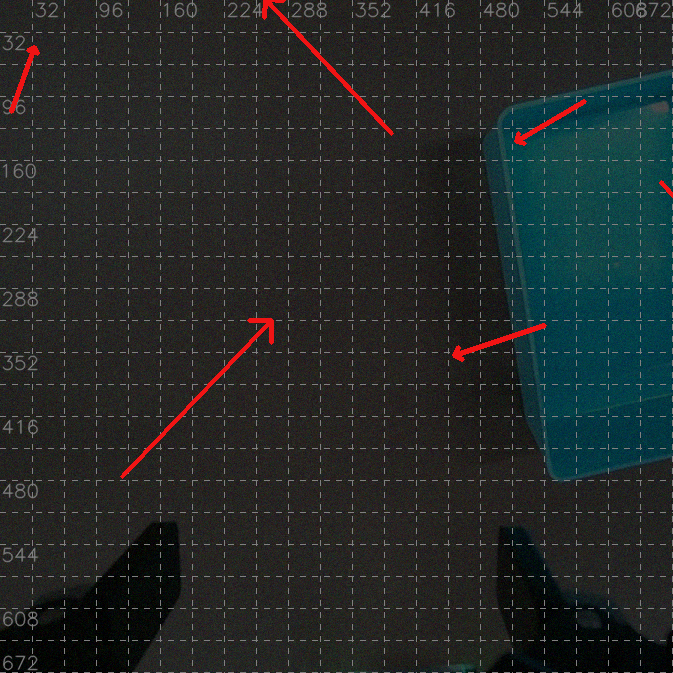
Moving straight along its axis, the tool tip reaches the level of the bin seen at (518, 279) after 29 cm.
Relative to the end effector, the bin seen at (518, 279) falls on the right.
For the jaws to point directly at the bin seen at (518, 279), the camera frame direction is up.
